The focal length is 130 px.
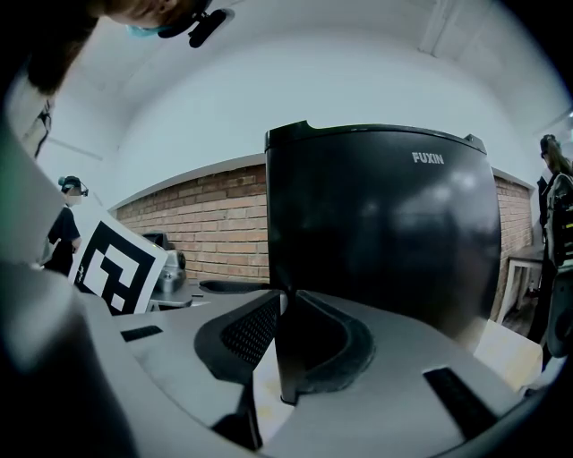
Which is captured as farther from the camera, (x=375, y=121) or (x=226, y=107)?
(x=226, y=107)

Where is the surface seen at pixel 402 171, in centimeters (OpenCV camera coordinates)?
(13.1, -6.2, 12.3)

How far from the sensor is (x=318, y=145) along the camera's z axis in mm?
148

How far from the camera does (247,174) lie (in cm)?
68.3

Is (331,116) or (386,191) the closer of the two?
(386,191)

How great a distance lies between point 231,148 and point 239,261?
21.67 inches

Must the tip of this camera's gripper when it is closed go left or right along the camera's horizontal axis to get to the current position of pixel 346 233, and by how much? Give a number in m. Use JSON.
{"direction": "right", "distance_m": 0.069}

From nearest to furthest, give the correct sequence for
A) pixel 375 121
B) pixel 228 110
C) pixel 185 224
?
pixel 375 121 < pixel 228 110 < pixel 185 224

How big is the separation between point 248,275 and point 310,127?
0.657m

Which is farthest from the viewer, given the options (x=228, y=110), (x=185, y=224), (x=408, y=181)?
(x=185, y=224)

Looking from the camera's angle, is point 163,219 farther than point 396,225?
Yes

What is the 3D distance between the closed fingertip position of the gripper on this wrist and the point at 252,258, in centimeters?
57.5

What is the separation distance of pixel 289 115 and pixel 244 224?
56.1 cm

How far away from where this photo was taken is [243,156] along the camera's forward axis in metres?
0.547

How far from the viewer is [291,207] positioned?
0.513 feet

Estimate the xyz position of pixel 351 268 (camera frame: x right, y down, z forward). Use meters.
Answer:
(0.069, 0.049, 0.138)

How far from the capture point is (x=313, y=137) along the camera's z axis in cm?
15.0

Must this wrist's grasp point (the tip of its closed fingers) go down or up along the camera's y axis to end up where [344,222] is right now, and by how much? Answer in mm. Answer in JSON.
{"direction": "up", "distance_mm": 55}

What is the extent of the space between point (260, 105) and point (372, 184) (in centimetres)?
74.3

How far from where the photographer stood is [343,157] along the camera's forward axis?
0.141 metres

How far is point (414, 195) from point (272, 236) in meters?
0.174

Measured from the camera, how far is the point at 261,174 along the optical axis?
2.191ft

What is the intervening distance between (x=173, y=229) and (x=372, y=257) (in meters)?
1.076

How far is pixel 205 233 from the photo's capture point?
703 millimetres

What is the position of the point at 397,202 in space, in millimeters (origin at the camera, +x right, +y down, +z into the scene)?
(120, -24, 126)

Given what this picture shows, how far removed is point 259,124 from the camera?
1.781 feet

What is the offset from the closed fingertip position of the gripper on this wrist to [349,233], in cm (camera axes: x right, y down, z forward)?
(7.3, -4.3, 3.3)
